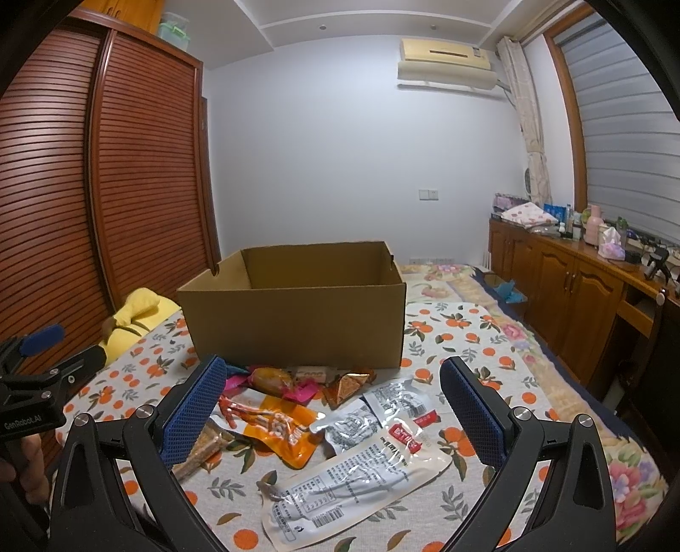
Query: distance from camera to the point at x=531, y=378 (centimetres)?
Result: 25.7 centimetres.
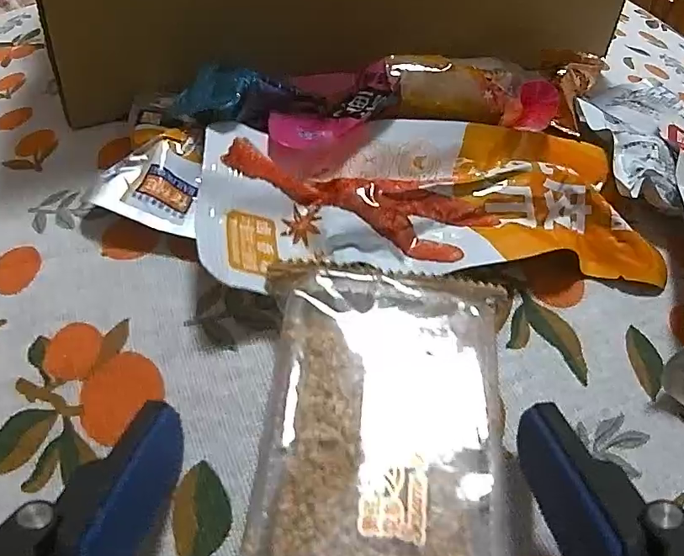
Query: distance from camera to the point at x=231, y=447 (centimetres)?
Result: 12.0 centimetres.
